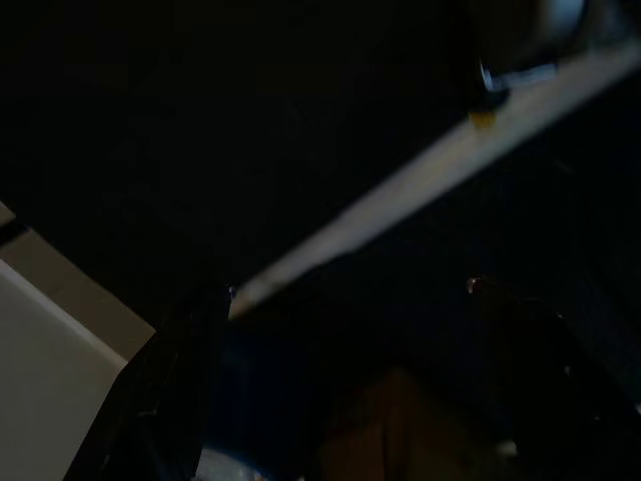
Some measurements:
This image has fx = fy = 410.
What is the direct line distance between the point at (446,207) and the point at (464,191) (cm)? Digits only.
3.3
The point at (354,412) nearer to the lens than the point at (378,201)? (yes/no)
No.
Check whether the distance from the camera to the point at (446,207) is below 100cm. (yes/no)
Yes.
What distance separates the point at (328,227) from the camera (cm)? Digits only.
60.4
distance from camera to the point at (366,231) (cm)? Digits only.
60.0
